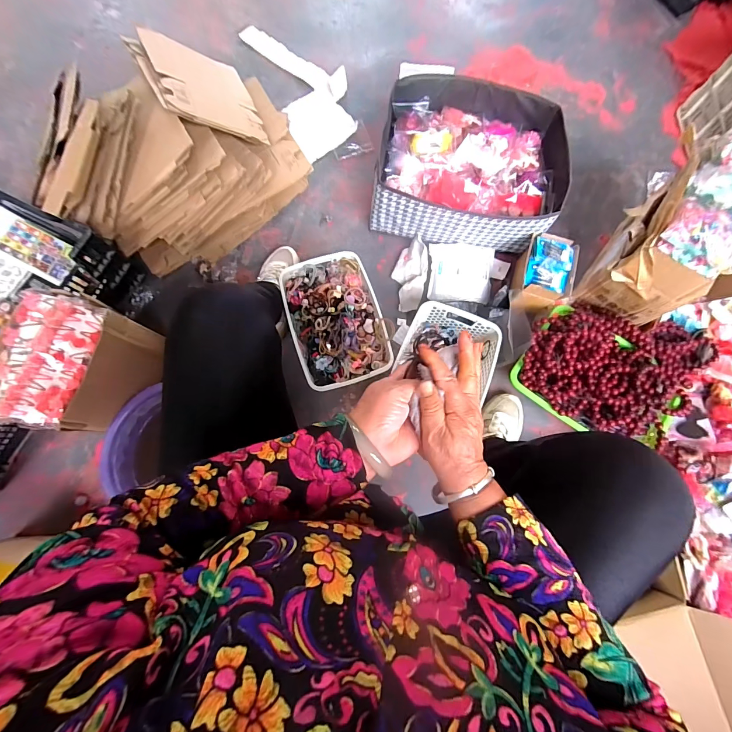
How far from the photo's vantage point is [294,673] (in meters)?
0.171

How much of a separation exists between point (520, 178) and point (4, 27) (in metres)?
1.610

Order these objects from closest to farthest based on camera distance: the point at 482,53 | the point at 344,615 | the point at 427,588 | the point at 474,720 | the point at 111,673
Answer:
the point at 111,673 → the point at 474,720 → the point at 344,615 → the point at 427,588 → the point at 482,53

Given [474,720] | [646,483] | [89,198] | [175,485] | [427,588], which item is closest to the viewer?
[474,720]

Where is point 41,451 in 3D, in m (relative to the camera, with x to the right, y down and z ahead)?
(-0.763, 0.201, 0.815)

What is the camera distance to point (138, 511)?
10.47 inches

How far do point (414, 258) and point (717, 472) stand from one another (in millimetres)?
808

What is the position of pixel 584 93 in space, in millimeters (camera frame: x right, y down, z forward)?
(667, -833, 1060)

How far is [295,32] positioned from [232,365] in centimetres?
122.1

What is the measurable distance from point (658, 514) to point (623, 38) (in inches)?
60.42

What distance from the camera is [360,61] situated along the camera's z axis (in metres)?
1.047

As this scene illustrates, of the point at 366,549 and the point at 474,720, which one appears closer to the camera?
the point at 474,720

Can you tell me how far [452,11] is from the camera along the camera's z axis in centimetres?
114.2

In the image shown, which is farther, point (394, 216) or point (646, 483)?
point (394, 216)

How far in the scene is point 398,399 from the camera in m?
0.330

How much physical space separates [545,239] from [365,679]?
86.7 cm

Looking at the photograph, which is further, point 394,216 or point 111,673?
point 394,216

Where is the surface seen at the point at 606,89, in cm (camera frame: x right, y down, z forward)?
(73.7, -85.0, 106.6)

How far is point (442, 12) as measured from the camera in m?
1.145

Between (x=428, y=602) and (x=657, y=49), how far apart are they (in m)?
1.731

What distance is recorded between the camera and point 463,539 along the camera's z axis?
0.321 meters

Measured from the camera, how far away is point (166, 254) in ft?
2.815

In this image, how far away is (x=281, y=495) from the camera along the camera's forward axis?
0.292m
